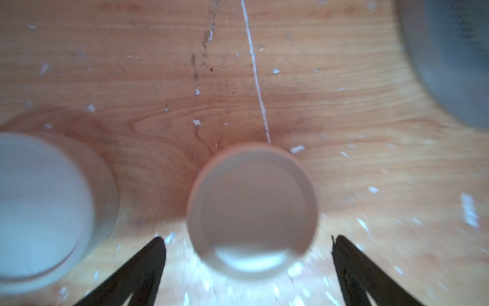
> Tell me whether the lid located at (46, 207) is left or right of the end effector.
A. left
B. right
A. left
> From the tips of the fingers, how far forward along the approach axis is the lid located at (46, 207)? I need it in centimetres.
0.8 cm
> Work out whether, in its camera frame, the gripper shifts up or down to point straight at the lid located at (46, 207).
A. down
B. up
B. up
